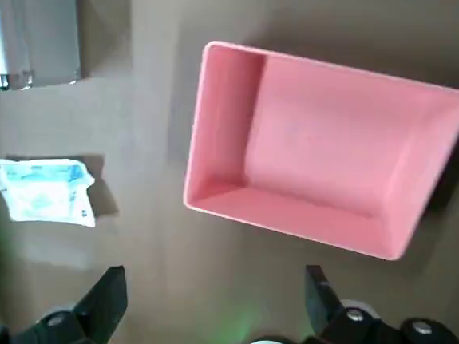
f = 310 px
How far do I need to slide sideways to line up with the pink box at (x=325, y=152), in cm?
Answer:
About 15.3 centimeters to the right, I think.
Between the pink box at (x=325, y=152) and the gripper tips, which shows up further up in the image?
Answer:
In the image, the pink box at (x=325, y=152) appears further up.
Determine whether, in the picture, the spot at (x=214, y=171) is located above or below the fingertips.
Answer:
In the picture, the spot at (x=214, y=171) is above the fingertips.
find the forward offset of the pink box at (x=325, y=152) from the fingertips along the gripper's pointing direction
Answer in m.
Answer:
Approx. 0.349 meters.
